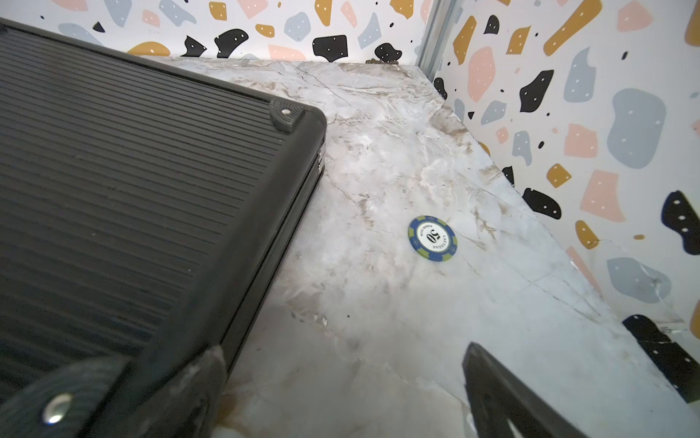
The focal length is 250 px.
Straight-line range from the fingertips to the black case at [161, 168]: 13 centimeters.
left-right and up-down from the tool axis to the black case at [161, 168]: Left 10 centimeters / up 5 centimeters.
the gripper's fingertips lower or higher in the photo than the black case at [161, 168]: Lower.
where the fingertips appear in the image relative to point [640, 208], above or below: Below.
